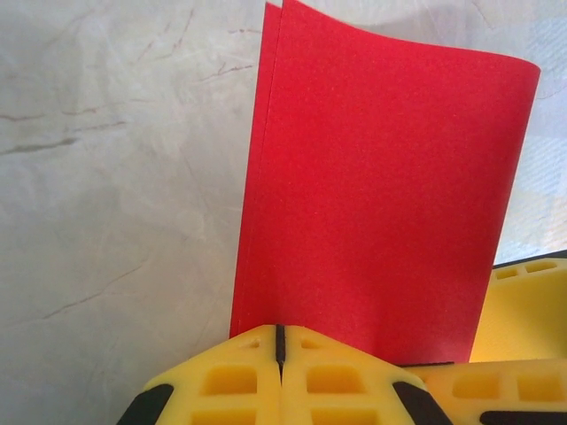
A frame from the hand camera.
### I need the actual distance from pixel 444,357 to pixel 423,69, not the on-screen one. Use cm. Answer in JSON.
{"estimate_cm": 9.8}

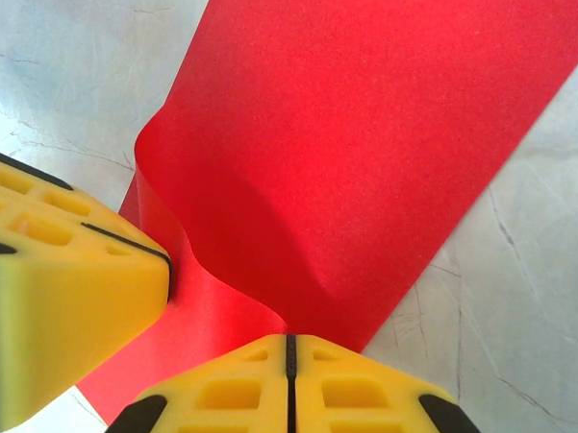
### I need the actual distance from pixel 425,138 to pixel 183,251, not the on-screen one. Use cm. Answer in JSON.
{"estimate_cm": 7.1}

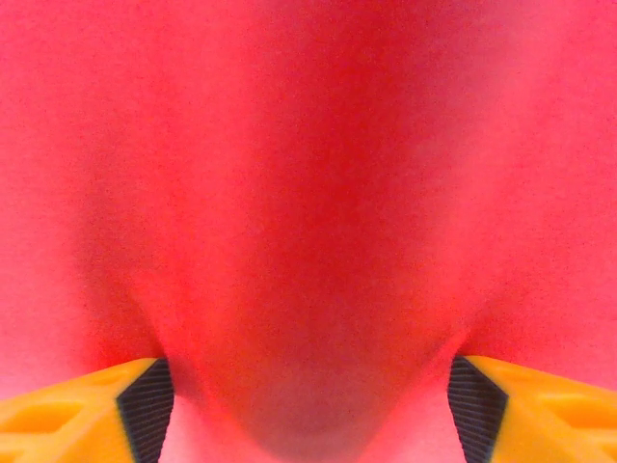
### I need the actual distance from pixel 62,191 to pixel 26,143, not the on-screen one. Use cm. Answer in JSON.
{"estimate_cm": 1.0}

